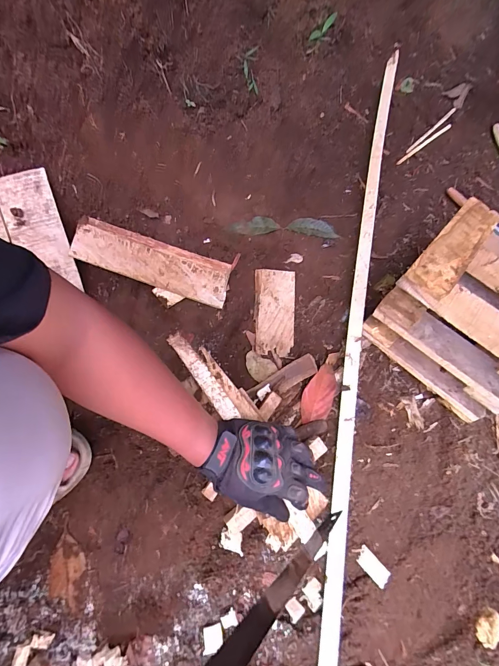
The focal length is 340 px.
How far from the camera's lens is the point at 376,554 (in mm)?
532

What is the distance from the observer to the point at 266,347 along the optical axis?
2.026ft

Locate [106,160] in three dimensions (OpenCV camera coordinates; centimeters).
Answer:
(-27.0, -32.4, 64.9)

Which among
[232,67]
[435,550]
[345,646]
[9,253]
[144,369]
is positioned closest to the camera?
[9,253]

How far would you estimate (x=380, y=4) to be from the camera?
789mm

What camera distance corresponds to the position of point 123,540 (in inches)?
20.70

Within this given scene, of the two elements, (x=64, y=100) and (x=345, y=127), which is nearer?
(x=64, y=100)

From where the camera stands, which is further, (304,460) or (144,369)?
(304,460)

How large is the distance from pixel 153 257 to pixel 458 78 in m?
0.915

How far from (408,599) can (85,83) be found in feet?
3.298

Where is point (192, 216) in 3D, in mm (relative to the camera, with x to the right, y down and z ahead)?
(-112, -228, 675)

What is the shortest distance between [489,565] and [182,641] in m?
0.494

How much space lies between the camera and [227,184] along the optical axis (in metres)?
0.696

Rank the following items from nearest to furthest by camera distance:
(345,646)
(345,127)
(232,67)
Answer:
(345,646)
(232,67)
(345,127)

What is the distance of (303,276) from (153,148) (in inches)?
14.73

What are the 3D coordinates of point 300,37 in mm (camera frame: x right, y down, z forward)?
(107, -616, 719)

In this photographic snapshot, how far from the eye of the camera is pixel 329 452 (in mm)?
573

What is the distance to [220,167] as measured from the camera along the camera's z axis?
27.14 inches

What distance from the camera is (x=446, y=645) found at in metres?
0.518

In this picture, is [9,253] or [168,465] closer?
[9,253]

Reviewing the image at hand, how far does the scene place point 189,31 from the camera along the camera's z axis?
0.622m

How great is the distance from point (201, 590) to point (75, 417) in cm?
32.5

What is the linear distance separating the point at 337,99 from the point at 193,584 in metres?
0.984
